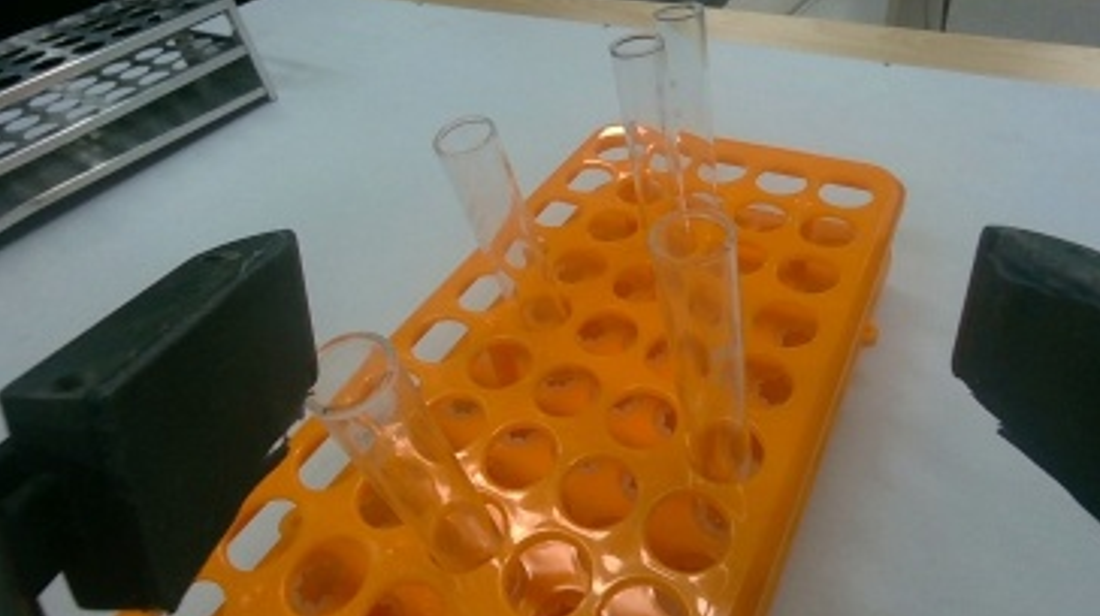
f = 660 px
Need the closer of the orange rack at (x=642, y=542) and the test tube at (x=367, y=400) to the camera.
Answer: the test tube
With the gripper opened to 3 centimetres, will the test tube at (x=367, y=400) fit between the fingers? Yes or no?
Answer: yes
